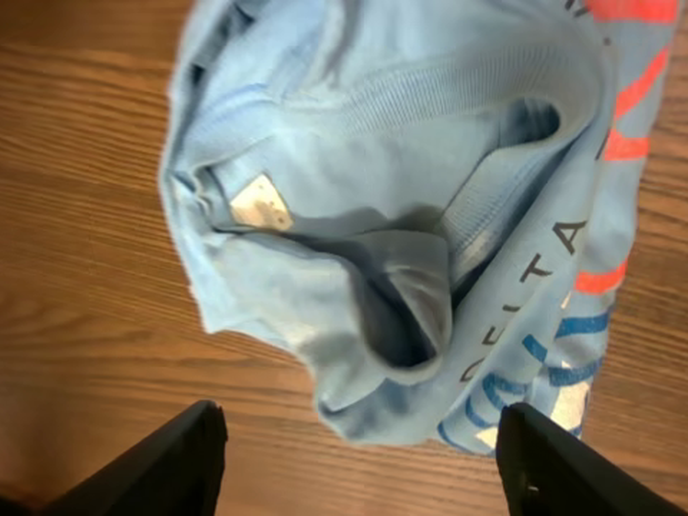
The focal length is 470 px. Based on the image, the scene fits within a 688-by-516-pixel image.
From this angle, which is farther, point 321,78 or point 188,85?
point 188,85

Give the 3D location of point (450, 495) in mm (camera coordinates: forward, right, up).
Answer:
(277, 64, -143)

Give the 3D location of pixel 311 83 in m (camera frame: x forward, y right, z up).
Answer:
(0.180, -0.012, 0.067)

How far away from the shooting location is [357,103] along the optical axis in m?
0.176

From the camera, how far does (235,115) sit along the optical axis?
0.201 metres

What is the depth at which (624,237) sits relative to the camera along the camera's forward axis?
6.91 inches

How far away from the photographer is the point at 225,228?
0.706ft

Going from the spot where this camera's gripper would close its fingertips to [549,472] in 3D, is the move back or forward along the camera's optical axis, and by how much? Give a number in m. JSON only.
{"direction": "back", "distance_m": 0.024}

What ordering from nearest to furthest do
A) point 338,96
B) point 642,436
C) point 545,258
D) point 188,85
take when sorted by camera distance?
point 545,258 → point 338,96 → point 188,85 → point 642,436

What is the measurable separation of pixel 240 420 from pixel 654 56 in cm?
29.1

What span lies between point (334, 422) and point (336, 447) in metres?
0.100

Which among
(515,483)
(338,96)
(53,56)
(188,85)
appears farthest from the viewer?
(53,56)

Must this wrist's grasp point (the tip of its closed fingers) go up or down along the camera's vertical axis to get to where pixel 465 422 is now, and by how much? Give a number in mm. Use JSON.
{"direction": "down", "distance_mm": 35}

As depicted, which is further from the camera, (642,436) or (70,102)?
(70,102)

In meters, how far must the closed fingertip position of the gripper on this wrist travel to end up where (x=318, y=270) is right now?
0.097

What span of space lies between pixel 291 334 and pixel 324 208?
5.9 centimetres

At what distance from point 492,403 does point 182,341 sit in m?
0.200

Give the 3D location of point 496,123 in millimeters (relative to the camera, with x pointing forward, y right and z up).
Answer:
(165, 55, 48)

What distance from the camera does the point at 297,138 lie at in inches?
7.66

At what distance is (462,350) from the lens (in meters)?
0.173

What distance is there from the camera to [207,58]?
20.0cm

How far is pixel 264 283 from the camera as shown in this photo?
0.666 feet

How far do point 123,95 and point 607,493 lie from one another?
0.279 m

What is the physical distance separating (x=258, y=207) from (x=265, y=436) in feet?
0.556

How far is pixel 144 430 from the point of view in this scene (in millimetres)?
335

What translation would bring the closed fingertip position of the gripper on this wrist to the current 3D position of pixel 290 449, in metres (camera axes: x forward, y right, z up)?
(0.207, -0.038, -0.089)
